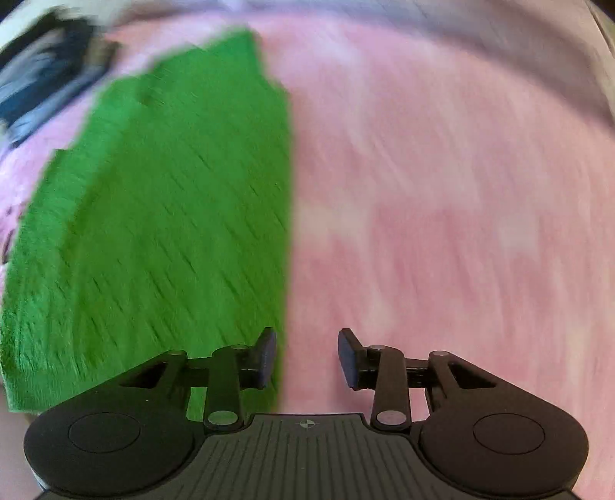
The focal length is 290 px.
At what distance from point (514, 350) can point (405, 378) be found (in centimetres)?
16.5

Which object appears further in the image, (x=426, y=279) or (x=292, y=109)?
(x=292, y=109)

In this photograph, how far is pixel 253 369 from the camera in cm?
8.6

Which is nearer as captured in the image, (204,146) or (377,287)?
(377,287)

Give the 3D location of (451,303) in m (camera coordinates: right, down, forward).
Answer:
(0.104, 0.028, 0.191)

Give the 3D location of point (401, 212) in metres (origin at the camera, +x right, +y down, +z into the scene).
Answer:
(0.075, -0.044, 0.224)

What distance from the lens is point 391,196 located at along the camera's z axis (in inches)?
9.08

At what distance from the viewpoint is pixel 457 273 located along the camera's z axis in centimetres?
20.0

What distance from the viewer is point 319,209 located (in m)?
0.232

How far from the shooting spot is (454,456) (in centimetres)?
4.2

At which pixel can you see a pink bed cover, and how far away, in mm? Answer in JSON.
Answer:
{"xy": [461, 212], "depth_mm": 220}

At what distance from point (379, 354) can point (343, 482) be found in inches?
2.25

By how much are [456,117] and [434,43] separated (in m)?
0.209

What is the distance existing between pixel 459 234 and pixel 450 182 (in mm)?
55

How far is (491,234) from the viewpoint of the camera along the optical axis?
0.210 meters

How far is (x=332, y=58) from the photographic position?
12.57 inches

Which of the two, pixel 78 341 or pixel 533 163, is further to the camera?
pixel 533 163

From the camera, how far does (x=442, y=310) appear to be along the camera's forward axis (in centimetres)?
19.0
